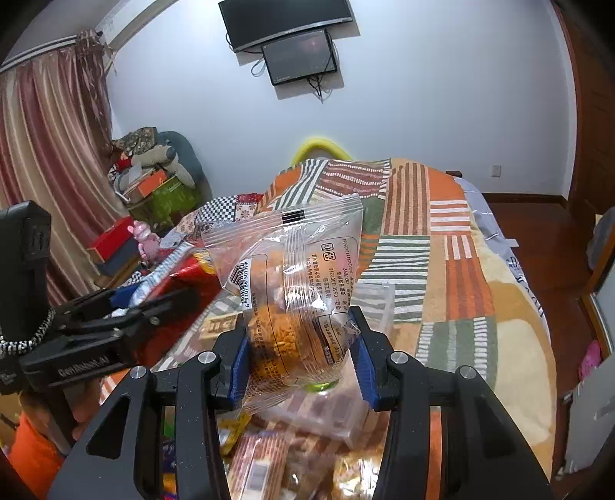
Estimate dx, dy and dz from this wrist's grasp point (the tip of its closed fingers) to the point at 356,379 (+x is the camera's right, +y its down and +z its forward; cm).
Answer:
(6.0, 9.9, 10.3)

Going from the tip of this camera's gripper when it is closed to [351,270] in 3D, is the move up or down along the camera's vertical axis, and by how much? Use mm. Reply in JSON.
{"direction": "up", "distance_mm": 30}

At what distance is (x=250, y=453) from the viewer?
139mm

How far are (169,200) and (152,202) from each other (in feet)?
0.43

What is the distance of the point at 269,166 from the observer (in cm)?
157.3

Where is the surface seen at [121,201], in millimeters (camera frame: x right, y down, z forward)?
(-1380, -414, 1413)

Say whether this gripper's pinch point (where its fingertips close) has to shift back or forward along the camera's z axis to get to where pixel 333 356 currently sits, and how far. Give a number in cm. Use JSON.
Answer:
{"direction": "back", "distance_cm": 4.2}

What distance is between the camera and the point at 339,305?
8.9 cm

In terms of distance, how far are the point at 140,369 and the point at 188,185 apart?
1.78 meters

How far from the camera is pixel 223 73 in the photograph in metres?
1.16

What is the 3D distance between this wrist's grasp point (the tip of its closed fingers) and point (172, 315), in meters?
0.08

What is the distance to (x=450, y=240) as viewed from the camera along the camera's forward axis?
17.61 inches

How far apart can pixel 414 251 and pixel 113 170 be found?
219.4 centimetres

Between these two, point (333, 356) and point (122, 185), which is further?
point (122, 185)

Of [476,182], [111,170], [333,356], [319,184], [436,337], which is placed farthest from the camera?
[111,170]

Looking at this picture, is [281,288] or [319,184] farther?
[319,184]

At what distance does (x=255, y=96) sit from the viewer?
4.115ft

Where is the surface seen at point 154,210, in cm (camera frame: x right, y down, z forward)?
(-100.7, -30.9, 139.5)

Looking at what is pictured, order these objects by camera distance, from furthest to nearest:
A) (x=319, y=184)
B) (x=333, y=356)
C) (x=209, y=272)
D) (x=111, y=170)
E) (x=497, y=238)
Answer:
(x=111, y=170) > (x=319, y=184) > (x=497, y=238) > (x=209, y=272) > (x=333, y=356)

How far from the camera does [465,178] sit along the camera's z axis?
50.99 inches

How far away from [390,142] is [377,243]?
3.574 feet

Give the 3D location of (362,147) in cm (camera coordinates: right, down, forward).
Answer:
(39.3, -68.4, 136.2)

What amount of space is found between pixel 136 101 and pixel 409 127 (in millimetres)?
2116

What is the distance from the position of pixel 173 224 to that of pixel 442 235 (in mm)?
1353

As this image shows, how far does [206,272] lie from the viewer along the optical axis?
0.485 ft

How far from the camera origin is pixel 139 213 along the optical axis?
142.5cm

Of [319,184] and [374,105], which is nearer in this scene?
[319,184]
